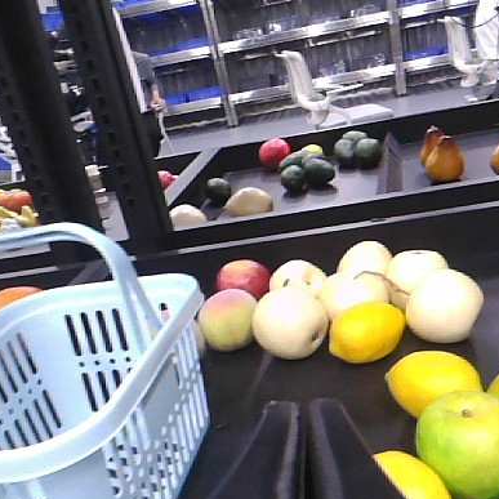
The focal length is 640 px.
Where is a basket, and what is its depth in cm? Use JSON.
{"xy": [34, 473], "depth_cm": 36.8}
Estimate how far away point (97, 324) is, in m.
0.63
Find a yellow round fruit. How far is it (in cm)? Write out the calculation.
Location: (423, 374)
Edges: (393, 394), (468, 362)
Size in pixels = √((468 - 393)² + (394 - 362)²) = 82 px
Physical size ≈ 7.3 cm
Distance from the camera = focal length · physical size / size in pixels = 640 · 7.3 / 82 = 57.0 cm
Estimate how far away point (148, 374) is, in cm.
45.3
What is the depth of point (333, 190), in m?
1.37
